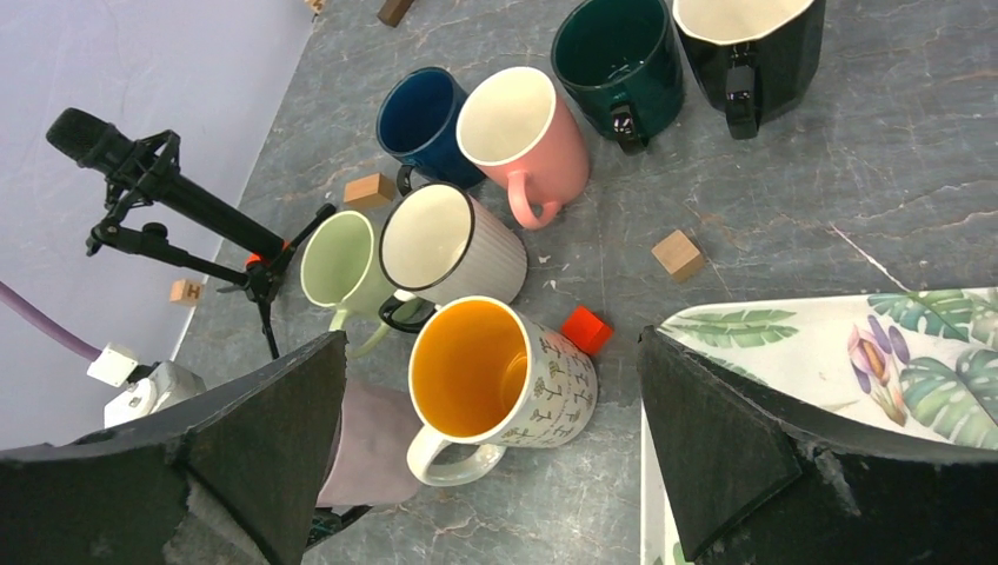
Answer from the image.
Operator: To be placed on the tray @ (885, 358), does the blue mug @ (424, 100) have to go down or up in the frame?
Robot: down
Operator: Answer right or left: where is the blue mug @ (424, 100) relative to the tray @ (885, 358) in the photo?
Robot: left
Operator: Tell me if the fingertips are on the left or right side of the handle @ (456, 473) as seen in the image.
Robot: right
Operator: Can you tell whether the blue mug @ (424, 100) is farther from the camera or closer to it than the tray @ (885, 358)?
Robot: farther
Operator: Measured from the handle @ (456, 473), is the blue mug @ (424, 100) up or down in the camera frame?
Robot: up
